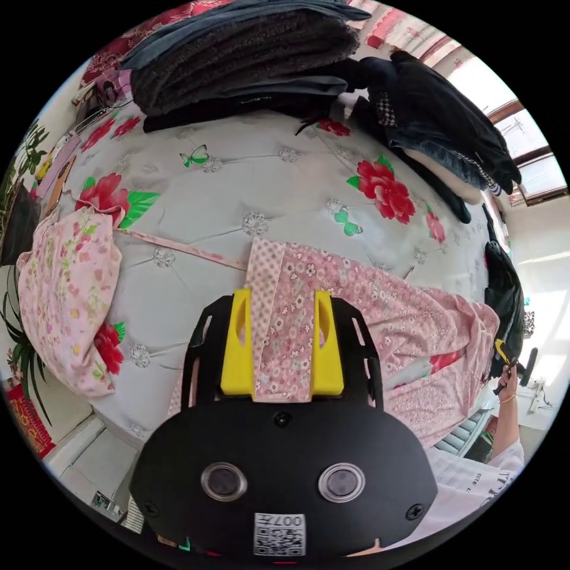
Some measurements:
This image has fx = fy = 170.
A straight line from the surface at column 389, row 324 to the surface at column 165, row 298 would be 313 millimetres long.
Taking the surface at column 298, row 359 as the reference, the surface at column 361, row 209 is farther away by 49 millimetres.
The distance between the camera and the surface at column 389, row 324 comes out to 222 millimetres.
Comparing how far the surface at column 222, row 368 and the surface at column 269, row 196 are from the camera, the nearer is the surface at column 222, row 368.
